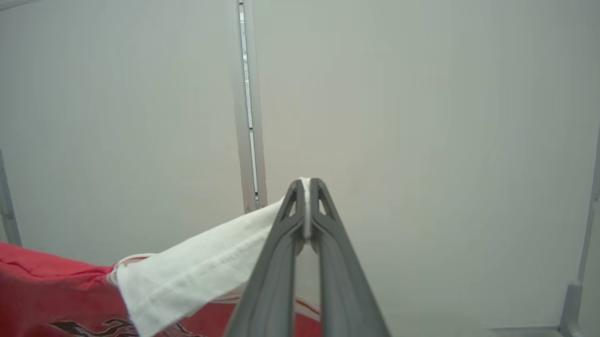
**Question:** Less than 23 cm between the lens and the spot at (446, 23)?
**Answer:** no

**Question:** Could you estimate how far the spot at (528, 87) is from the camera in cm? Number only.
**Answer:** 40.4

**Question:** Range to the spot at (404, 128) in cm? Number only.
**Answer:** 44.1

